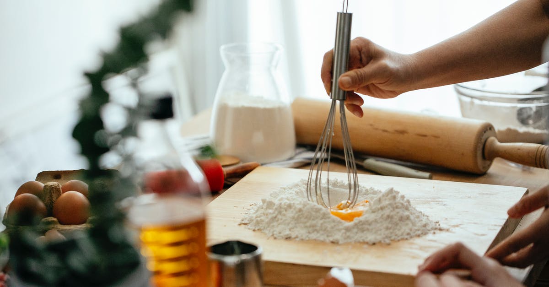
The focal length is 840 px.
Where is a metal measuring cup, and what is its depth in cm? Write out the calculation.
Position in the image: (235, 264)
Edge pixels: (209, 260), (262, 268)
Size in the image = √((262 - 209)² + (268 - 260)²) = 54 px
Physical size ≈ 5.1 cm
Distance = focal length · physical size / size in the image = 840 · 5.1 / 54 = 79.3 cm
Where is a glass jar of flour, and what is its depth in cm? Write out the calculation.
Position in the image: (252, 105)
Edge pixels: (246, 44), (258, 161)
Size in the image = √((258 - 246)² + (161 - 44)²) = 118 px
Physical size ≈ 19.5 cm
Distance = focal length · physical size / size in the image = 840 · 19.5 / 118 = 138.8 cm
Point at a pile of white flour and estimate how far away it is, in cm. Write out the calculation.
Position in the image: (332, 228)
Edge pixels: (247, 213), (439, 226)
Size in the image = √((439 - 247)² + (226 - 213)²) = 192 px
Physical size ≈ 23.6 cm
Distance = focal length · physical size / size in the image = 840 · 23.6 / 192 = 103.2 cm
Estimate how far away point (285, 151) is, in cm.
140.6
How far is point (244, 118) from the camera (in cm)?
135.7
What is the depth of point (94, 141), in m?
0.696
